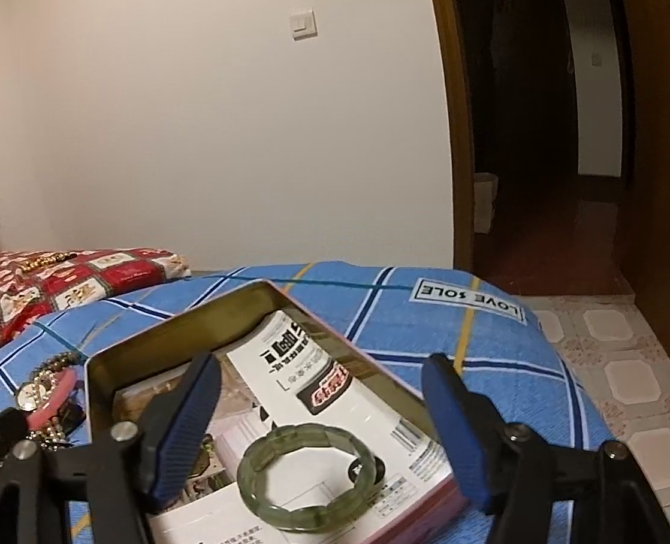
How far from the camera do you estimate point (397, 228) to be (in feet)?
4.24

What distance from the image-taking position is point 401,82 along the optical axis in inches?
41.13

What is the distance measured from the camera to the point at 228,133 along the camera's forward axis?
1274 millimetres

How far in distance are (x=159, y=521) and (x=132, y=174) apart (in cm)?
168.3

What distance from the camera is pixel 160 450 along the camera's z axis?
0.07 metres

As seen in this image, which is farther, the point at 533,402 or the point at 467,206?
the point at 467,206

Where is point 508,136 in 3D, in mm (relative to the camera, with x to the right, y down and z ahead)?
(1268, -971, 2325)

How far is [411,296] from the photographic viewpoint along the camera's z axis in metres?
0.28

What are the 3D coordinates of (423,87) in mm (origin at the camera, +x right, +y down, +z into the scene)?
(285, -580, 1034)

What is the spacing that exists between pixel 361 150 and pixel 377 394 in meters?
1.11

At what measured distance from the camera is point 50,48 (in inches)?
48.29

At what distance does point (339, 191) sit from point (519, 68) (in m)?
1.90

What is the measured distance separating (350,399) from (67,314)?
12.87 inches

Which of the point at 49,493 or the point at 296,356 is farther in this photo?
the point at 296,356

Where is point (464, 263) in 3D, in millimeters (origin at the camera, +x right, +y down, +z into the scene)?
(475, -28, 1296)

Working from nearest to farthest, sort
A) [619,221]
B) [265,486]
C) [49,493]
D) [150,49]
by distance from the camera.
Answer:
[49,493] → [265,486] → [150,49] → [619,221]

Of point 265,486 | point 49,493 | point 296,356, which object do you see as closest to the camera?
point 49,493

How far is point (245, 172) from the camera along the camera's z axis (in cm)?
133.7

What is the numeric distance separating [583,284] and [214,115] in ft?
5.45

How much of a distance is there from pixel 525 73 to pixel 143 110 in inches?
94.87

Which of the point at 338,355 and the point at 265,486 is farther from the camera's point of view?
the point at 338,355

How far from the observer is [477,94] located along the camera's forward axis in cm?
223.6

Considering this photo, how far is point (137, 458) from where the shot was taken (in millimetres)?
66
